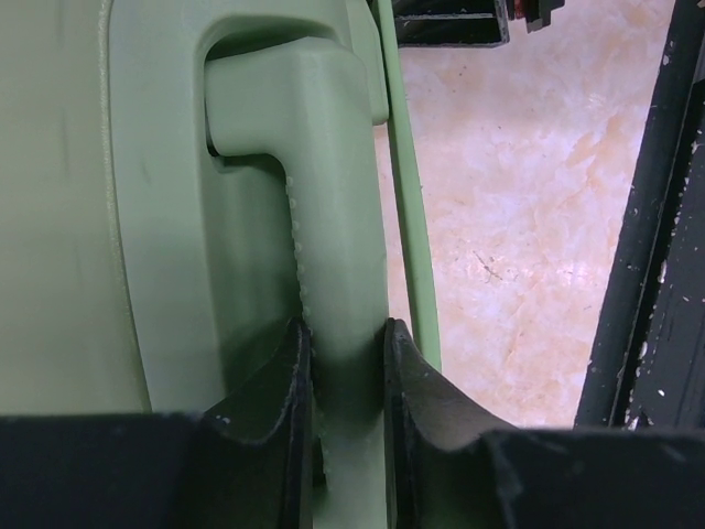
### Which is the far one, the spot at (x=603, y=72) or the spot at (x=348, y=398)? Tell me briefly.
Probably the spot at (x=603, y=72).

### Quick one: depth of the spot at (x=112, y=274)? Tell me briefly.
Around 0.119 m.

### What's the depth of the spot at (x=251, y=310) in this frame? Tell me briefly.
0.131 m or so.

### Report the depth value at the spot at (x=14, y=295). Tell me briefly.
Looks like 0.126 m.

